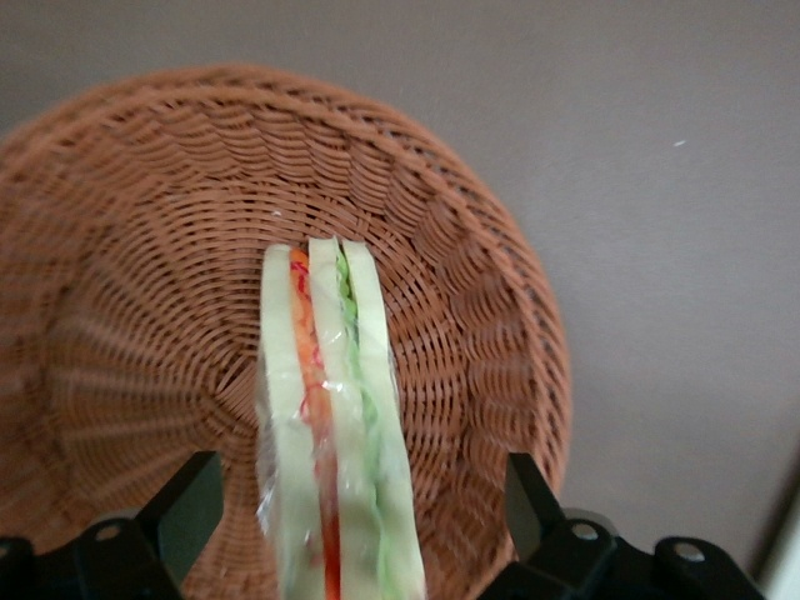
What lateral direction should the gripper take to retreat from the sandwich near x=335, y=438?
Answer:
Right.
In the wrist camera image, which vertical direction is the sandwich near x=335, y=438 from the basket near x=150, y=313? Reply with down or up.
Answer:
Down.
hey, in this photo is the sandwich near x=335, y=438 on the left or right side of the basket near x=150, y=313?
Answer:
Right.
